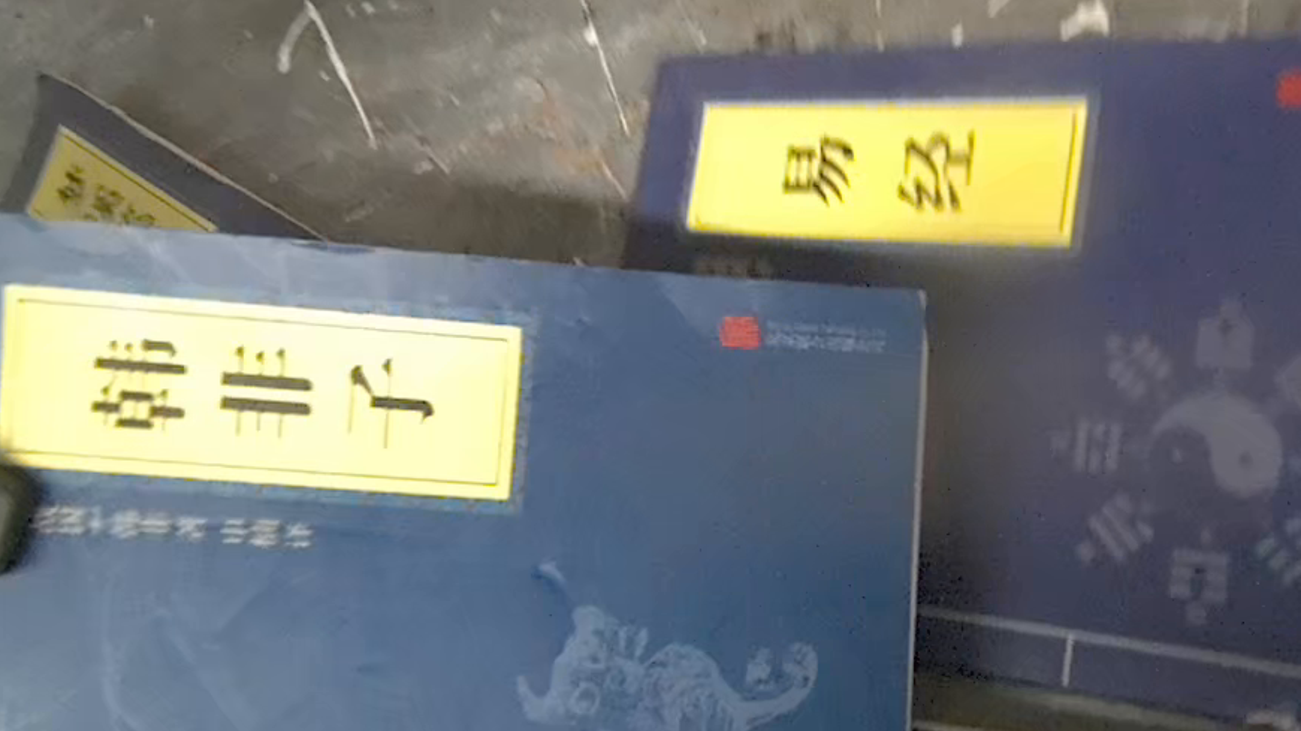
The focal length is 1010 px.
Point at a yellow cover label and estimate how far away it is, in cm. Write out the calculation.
Pixel: (159, 387)
Endpoints: (1, 374), (518, 414)
Apparent size = √((518 - 1)² + (414 - 374)²) = 519 px
Real size ≈ 9.2 cm
Distance = focal length × real size / apparent size = 1010 × 9.2 / 519 = 17.9 cm
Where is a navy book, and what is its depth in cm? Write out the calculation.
Pixel: (1195, 232)
Endpoints: (1040, 685), (1073, 43)
Apparent size = √((1073 - 1040)² + (685 - 43)²) = 643 px
Real size ≈ 13.2 cm
Distance = focal length × real size / apparent size = 1010 × 13.2 / 643 = 20.7 cm
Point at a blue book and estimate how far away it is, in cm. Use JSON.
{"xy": [417, 712], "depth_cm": 17.6}
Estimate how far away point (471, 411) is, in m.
0.179
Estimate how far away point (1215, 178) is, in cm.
20.9
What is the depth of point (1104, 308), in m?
0.211
